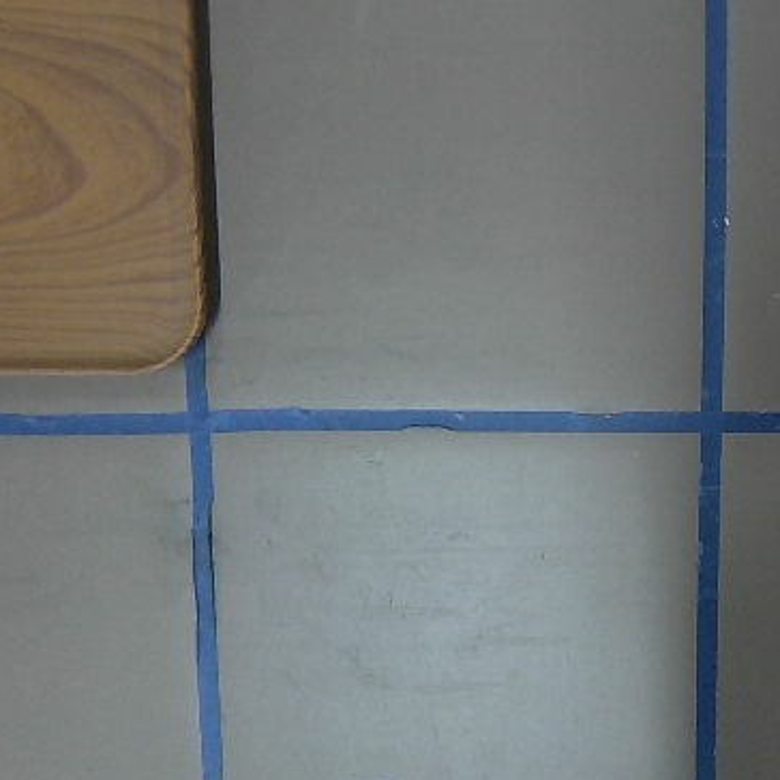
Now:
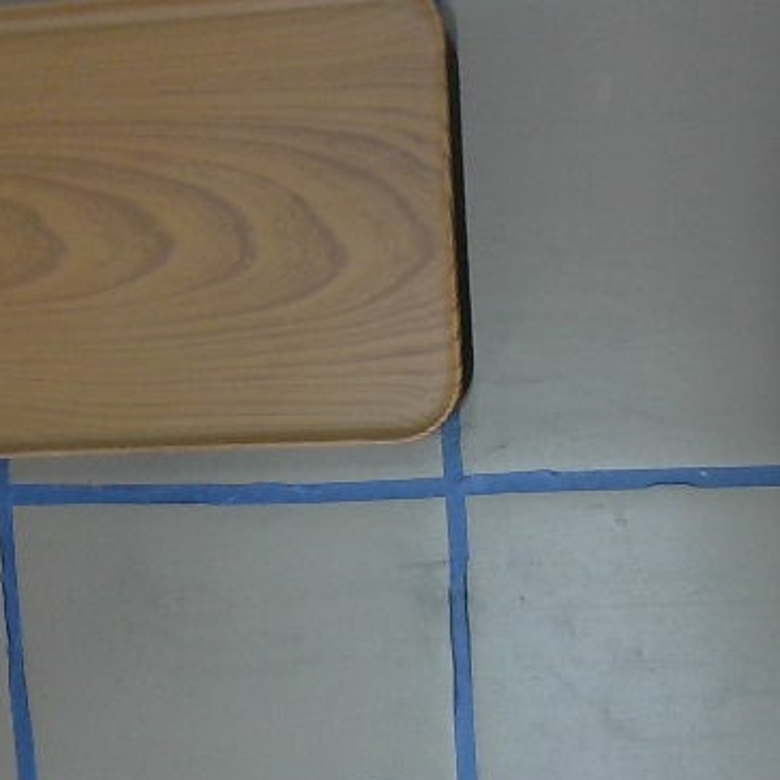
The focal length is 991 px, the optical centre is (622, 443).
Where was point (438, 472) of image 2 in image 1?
[181, 407]
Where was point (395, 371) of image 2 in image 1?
[135, 298]
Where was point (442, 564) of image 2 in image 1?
[185, 504]
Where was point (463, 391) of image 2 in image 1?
[207, 321]
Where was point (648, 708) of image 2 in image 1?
[399, 656]
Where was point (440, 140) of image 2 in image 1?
[186, 54]
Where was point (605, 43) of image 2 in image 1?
out of view
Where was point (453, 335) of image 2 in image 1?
[194, 262]
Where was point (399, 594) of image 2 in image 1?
[139, 535]
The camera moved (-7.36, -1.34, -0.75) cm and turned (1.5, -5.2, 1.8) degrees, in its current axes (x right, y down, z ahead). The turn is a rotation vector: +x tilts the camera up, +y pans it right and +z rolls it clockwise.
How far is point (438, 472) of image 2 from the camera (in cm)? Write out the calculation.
Match in image 1: (181, 407)
Lens distortion: small
Without the rotation = (181, 407) rotated by (-1.5, 5.2, -1.8) degrees = (285, 446)
Parallax in x = 285 - 438 = -153 px
Pixels from centre = 285 - 622 = -337 px
Depth = (focal length * move right - pixels from centre * move ahead) / parallax = (991 * (-7.36) - (-337) * (-0.75)) / (-153) = (-7293.76 - 252.75) / (-153) = -7546.51 / (-153) = 49.3 cm
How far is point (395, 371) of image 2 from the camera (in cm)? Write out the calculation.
Match in image 1: (135, 298)
Lens distortion: small
Without the rotation = (135, 298) rotated by (-1.5, 5.2, -1.8) degrees = (240, 343)
Parallax in x = 240 - 395 = -155 px
Pixels from centre = 240 - 622 = -382 px
Depth = (focal length * move right - pixels from centre * move ahead) / parallax = (991 * (-7.36) - (-382) * (-0.75)) / (-155) = (-7293.76 - 286.5) / (-155) = -7580.26 / (-155) = 48.9 cm
